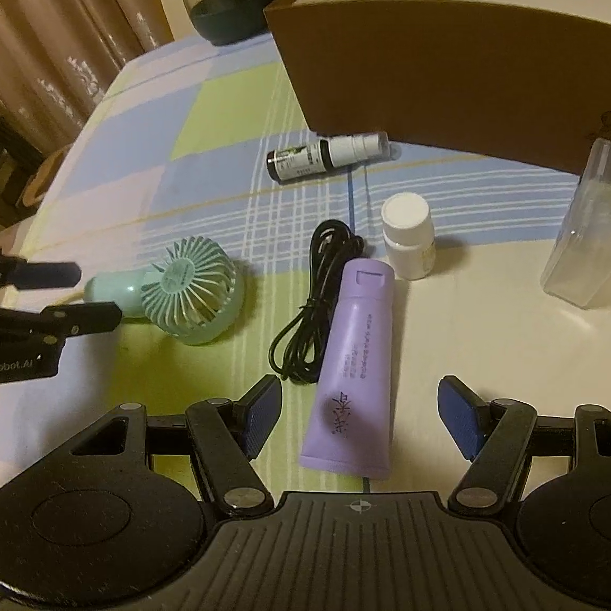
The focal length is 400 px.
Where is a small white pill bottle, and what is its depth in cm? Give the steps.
Position in the image: (406, 214)
Edges: (383, 238), (434, 233)
Size in the image = sqrt((434 - 383)^2 + (238 - 233)^2) = 51 px
Real size: about 2.6 cm
Depth = focal length * real size / size in the image = 400 * 2.6 / 51 = 20.4 cm
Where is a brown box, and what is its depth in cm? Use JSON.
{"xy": [497, 45], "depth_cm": 17.9}
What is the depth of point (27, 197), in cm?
137.3
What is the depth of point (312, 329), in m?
0.216
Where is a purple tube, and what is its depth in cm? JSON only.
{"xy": [347, 440], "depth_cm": 18.3}
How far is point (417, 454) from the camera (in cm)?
17.9
